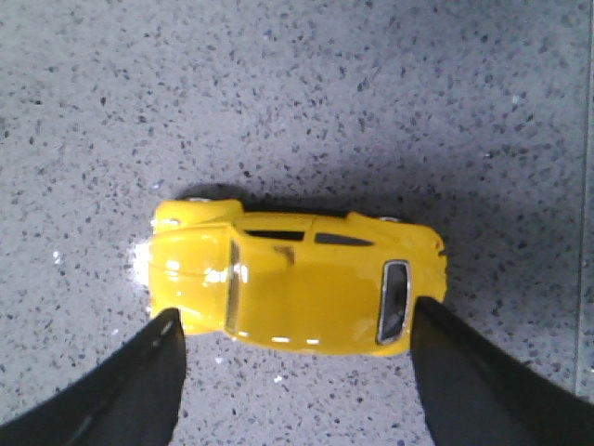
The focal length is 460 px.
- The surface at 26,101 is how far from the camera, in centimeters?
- Depth: 17.8 centimeters.
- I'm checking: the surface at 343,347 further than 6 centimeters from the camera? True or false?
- True.
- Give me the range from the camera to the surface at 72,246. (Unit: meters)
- Estimated at 0.183 meters.
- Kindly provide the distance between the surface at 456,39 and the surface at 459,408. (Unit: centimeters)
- Approximately 12.3 centimeters.
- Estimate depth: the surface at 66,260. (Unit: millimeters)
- Roughly 184 millimeters.
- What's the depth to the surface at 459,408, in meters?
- Roughly 0.087 meters.
